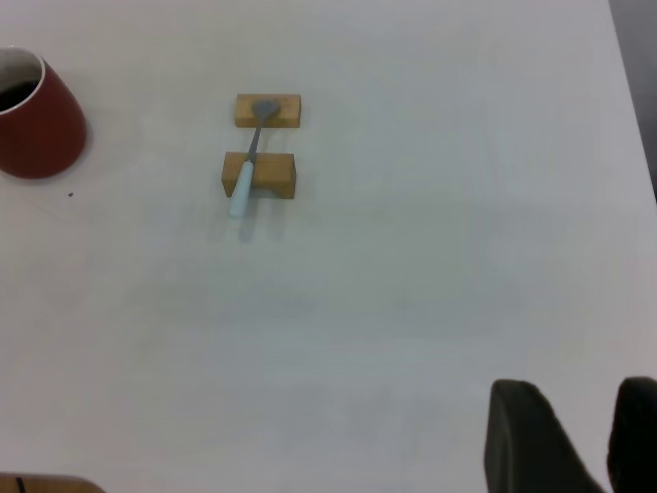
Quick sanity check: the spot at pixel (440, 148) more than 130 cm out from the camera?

nope

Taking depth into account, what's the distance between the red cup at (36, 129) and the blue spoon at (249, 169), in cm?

18.2 cm

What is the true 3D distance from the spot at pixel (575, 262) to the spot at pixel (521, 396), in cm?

44.0 cm

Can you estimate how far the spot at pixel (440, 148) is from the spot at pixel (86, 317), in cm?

34.3 cm

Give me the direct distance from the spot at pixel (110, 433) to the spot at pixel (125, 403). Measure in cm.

2.3 cm

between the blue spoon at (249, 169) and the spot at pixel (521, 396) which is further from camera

the blue spoon at (249, 169)

